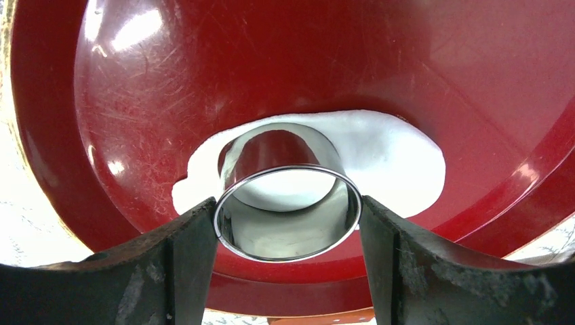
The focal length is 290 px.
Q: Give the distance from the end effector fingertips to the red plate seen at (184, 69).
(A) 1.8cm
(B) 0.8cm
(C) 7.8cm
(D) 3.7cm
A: (C)
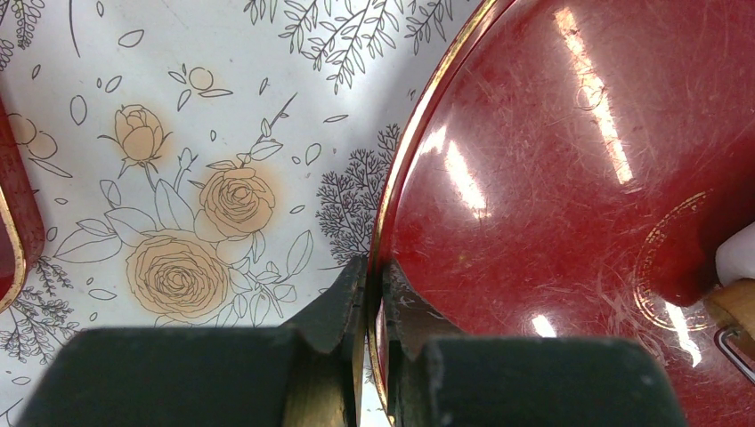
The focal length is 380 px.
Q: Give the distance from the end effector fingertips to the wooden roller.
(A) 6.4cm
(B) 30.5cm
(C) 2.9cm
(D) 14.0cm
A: (D)
